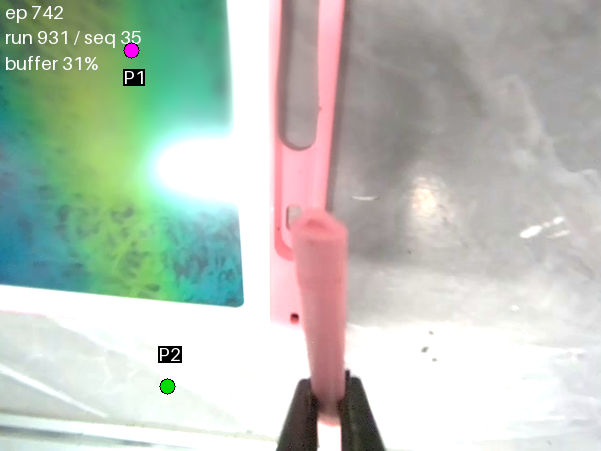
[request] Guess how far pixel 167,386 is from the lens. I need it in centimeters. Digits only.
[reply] 13.2
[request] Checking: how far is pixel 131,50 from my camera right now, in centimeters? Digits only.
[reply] 7.2
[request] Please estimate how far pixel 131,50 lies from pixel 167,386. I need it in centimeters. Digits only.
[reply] 12.0
